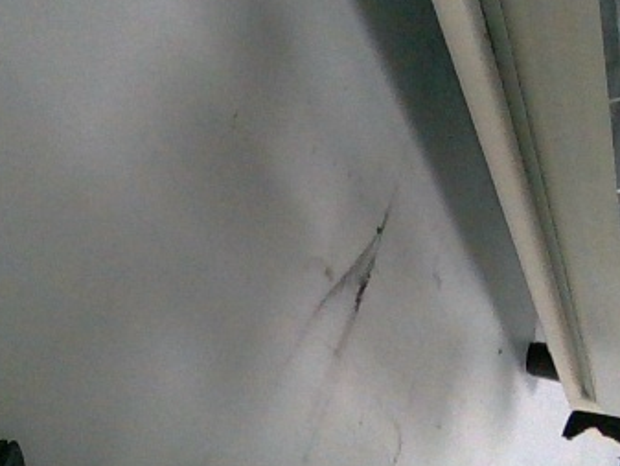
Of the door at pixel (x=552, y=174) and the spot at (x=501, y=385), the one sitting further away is the spot at (x=501, y=385).
